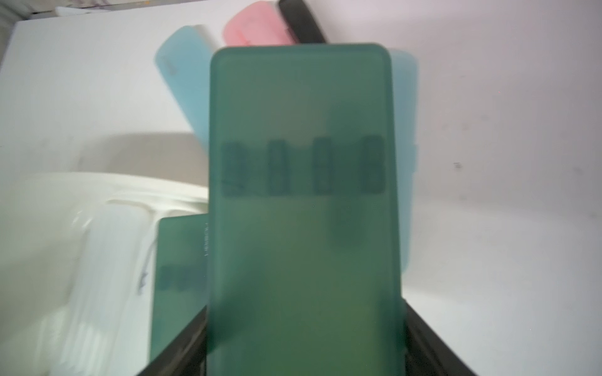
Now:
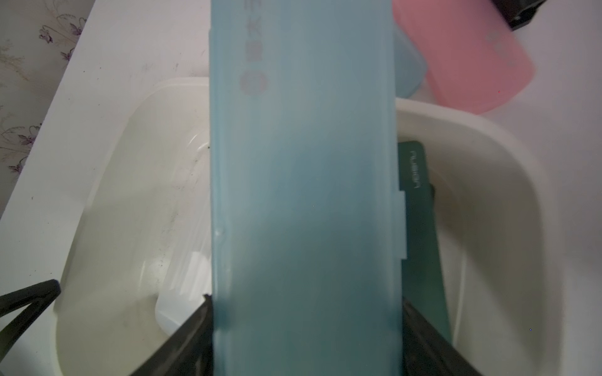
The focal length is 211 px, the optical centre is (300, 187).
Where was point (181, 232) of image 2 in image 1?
[72, 303]
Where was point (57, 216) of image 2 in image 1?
out of view
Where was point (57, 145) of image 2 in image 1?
out of view
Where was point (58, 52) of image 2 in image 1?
out of view
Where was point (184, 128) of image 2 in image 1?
[73, 201]
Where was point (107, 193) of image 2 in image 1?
out of view
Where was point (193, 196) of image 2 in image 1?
[83, 266]
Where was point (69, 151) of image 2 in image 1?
out of view
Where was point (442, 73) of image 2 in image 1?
hidden
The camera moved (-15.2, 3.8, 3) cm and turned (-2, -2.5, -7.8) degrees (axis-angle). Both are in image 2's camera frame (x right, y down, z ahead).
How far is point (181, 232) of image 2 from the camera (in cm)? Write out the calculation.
Same point in image 1: (72, 303)
Lens distortion: small, but non-square pixels can throw off triangulation
Estimated depth ≈ 26.0 cm
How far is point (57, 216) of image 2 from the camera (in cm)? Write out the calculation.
Same point in image 1: out of view, so can't triangulate
Estimated depth ≈ 31.7 cm
